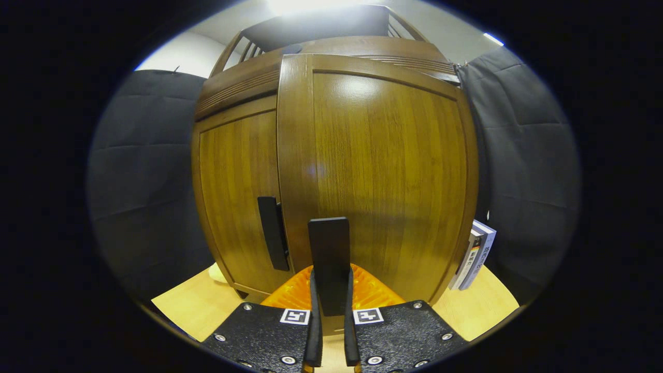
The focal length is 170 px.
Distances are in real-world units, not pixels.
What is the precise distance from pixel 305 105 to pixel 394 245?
0.22 metres

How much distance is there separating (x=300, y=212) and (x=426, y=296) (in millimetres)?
337

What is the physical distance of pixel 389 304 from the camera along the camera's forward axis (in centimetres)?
6.8

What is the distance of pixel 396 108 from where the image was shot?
15.8 centimetres

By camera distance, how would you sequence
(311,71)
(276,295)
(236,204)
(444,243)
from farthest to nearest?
(236,204) → (444,243) → (311,71) → (276,295)

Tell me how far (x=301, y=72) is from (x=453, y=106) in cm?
21.7

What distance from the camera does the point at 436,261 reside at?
0.22 m

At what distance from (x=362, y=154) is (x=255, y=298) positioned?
59.6 centimetres

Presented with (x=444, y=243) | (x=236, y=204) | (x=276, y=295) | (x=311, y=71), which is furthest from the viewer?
(x=236, y=204)

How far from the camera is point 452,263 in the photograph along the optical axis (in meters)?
0.22

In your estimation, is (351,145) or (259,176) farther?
(259,176)

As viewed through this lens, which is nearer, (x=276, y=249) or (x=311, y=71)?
(x=311, y=71)

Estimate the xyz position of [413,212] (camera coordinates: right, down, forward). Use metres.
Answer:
(0.104, 0.032, 0.196)

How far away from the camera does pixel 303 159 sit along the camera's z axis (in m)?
0.15

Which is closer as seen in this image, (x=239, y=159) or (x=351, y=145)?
(x=351, y=145)

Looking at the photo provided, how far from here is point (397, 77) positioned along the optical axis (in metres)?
0.15

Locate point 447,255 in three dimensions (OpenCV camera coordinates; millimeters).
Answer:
(201, 129, 217)

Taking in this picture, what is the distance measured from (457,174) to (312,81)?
0.754 feet

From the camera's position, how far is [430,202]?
0.20 metres

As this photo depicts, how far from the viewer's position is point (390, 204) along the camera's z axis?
18.8cm

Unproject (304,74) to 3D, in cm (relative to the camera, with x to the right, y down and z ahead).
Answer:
(-2.9, -13.5, 13.1)

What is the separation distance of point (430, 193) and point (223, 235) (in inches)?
15.77

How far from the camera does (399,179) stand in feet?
0.60
